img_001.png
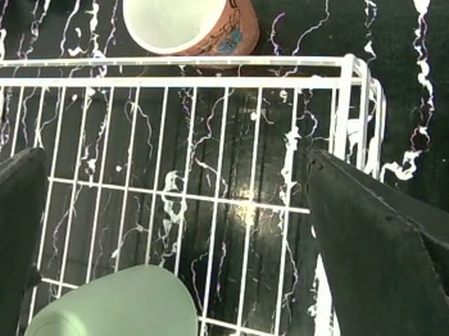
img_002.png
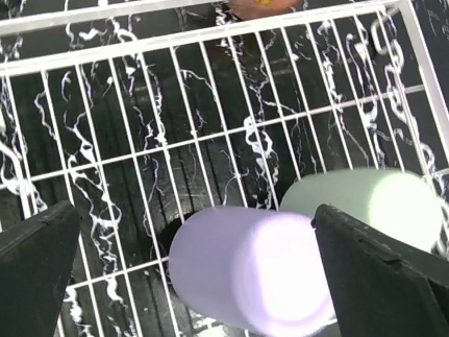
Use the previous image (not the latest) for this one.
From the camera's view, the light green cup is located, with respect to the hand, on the left.
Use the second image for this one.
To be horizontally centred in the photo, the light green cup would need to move left.
